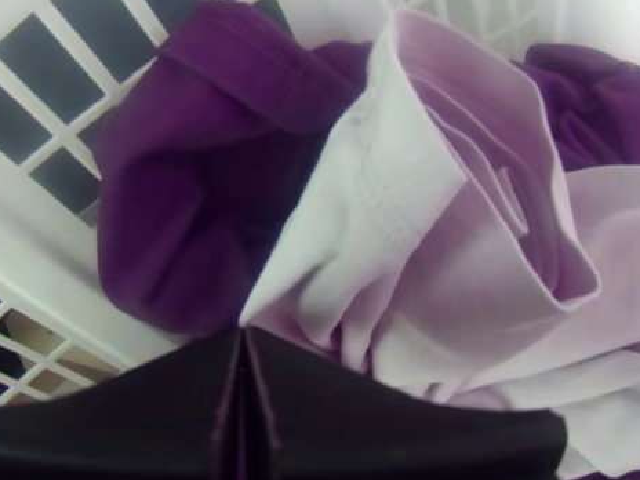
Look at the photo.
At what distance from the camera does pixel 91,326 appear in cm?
It's roughly 17.7 cm from the lens.
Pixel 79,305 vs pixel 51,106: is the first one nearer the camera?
no
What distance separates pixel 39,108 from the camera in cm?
I'd say 11.5 cm.
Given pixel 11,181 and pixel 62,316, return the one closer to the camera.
The nearer one is pixel 11,181.
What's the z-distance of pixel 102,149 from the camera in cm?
It's 12.6 cm away.
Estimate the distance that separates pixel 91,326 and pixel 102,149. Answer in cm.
Somewhere around 8.6 cm.
